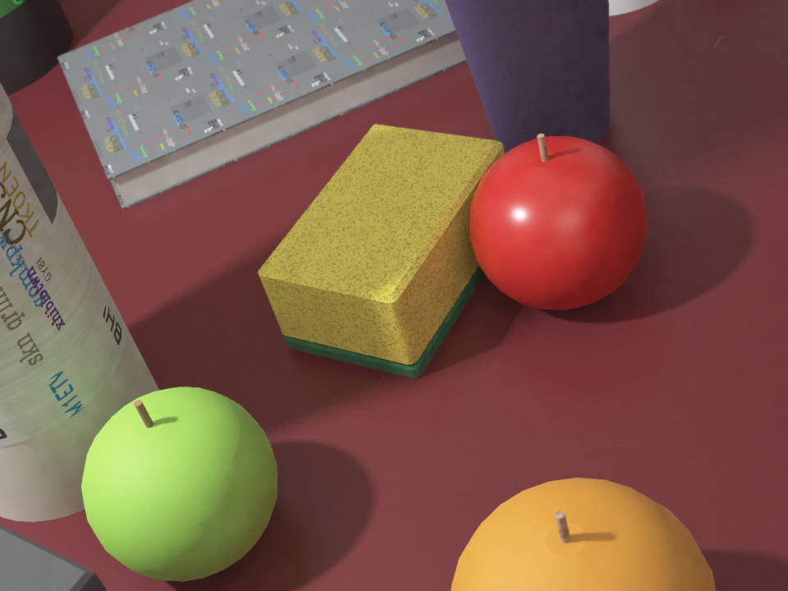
Seen from the camera, the surface at (x=524, y=535) lies at a depth of 32.6 cm.
Seen from the camera, the sponge seen at (x=383, y=251) lies at a depth of 45.5 cm.
Seen from the camera, the surface at (x=118, y=35) lies at a depth of 66.1 cm.
Seen from the camera, the surface at (x=299, y=142) lies at a depth of 58.7 cm.
